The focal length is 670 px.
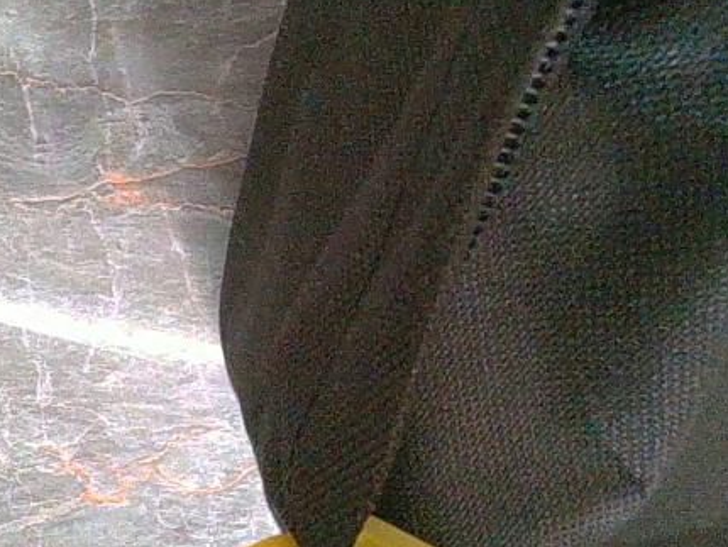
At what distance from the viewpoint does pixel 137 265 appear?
0.179m

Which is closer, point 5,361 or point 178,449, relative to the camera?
point 5,361

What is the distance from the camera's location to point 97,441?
0.195m

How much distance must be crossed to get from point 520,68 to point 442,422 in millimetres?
63

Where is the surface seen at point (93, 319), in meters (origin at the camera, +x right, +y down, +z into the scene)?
(-0.076, 0.013, 0.180)

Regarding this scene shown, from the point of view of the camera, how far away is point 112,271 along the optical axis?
0.580ft

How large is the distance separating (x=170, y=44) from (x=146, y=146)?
0.084ft

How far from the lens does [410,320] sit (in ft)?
0.232

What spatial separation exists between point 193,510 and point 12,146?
0.427 feet

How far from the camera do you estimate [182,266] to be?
18.3 centimetres

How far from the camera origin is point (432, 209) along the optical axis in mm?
72

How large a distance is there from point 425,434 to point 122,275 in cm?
10.6

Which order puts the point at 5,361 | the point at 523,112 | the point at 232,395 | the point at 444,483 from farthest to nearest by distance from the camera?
the point at 232,395 > the point at 5,361 > the point at 444,483 > the point at 523,112

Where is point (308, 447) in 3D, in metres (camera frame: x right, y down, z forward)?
(-0.007, 0.021, 0.080)

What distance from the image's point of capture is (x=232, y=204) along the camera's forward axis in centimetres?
18.2

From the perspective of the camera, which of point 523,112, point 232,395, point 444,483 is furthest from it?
point 232,395

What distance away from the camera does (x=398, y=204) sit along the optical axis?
78mm

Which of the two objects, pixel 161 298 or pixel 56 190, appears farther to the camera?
pixel 161 298

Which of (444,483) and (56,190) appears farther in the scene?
(56,190)

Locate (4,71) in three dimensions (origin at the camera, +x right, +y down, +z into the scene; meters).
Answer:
(-0.084, -0.047, 0.150)

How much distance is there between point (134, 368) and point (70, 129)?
0.071 meters

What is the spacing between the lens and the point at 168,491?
0.211 meters

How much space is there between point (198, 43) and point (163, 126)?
22 millimetres
